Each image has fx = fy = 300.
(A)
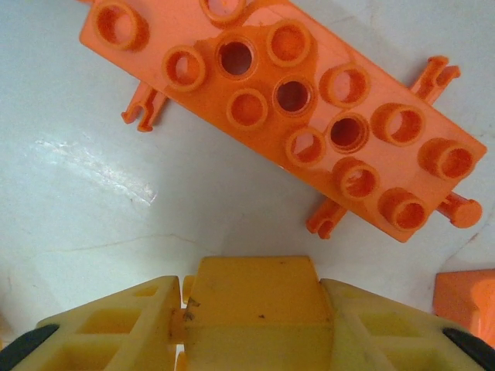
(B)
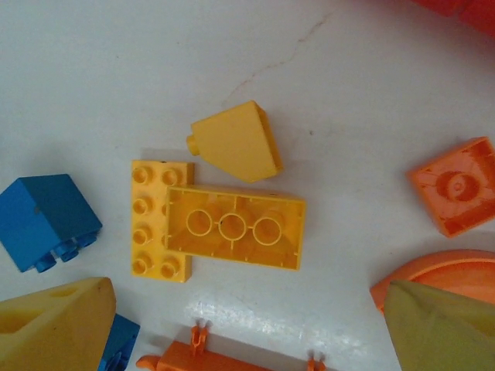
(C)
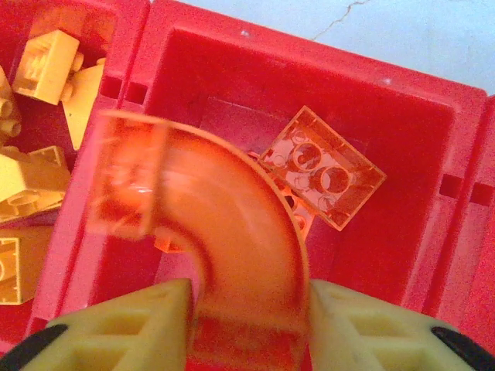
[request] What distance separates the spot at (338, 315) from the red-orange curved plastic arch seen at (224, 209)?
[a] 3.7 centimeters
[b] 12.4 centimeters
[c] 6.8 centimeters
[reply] a
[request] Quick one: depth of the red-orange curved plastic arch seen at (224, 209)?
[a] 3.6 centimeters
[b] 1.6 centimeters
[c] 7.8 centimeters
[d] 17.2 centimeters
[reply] c
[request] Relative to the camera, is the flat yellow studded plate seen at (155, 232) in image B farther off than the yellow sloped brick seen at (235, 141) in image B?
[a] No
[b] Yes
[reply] b
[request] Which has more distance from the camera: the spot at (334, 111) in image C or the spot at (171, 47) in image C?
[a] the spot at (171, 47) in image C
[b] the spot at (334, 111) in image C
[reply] b
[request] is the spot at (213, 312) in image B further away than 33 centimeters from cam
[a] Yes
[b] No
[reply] b
